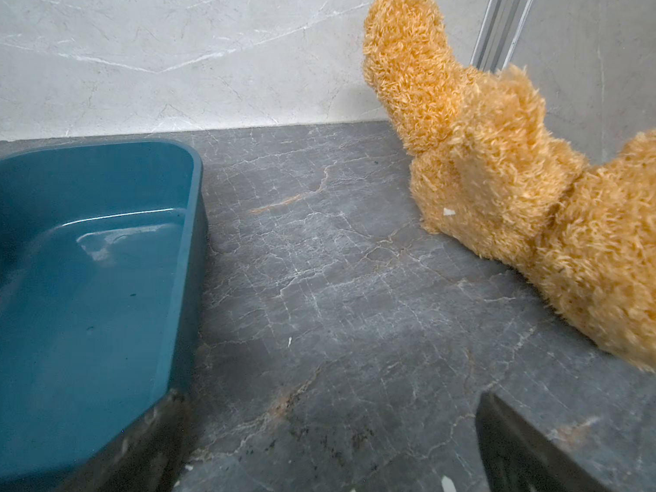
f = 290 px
Give me the in-plane correction for aiming the gripper at the shaggy tan plush bear seen at <565, 225>.
1: right: 136 mm, up: 16 mm
2: left: 136 mm, up: 16 mm
Answer: 1
How far ahead of the fingertips, along the approach axis, is the shaggy tan plush bear seen at <565, 225>?
1: 55 mm
2: 97 mm
Answer: 2
